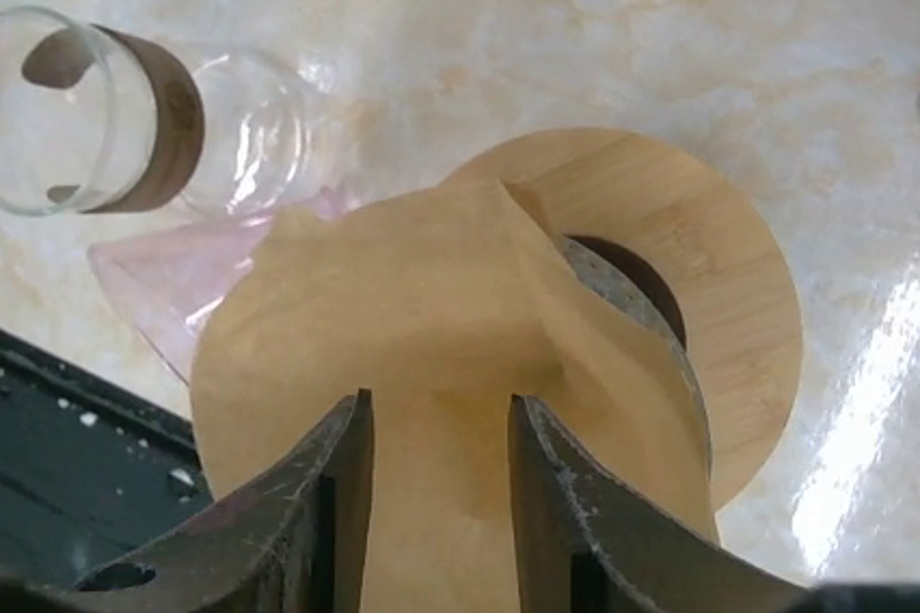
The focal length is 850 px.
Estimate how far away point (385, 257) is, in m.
0.163
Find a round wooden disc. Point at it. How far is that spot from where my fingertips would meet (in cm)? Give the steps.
Where the fingertips would meet: pixel (440, 413), depth ≈ 14.9 cm
Round wooden disc: pixel (614, 184), depth ≈ 23.1 cm
Forward = object depth - fingertip depth = 23.1 - 14.9 = 8.2 cm
Right of the fingertips ≈ 4.5 cm
Down from the fingertips ≈ -5.1 cm
Distance = √(forward² + right² + down²) = √(8.2² + 4.5² + (-5.1)²) = 10.7 cm
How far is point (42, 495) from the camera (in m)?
0.469
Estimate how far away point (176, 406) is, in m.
0.446
